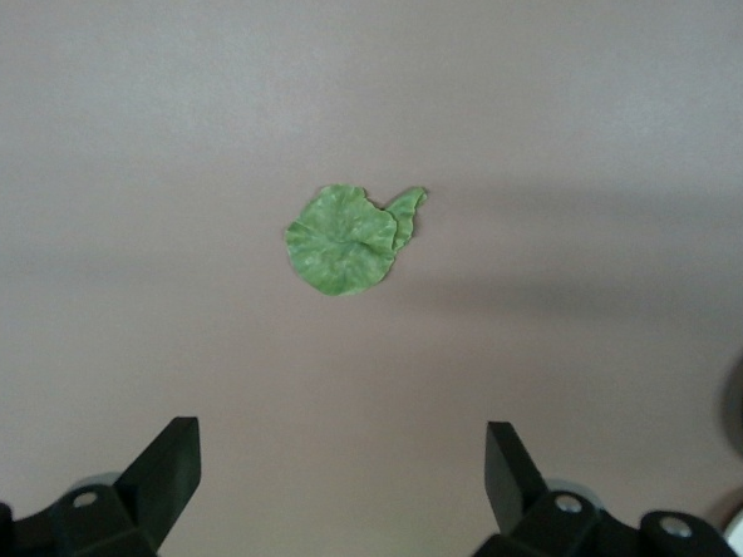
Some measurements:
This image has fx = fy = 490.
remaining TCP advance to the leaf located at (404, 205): 31.6 cm
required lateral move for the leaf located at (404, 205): right
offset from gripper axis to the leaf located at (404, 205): right 3.9 cm, up 8.9 cm
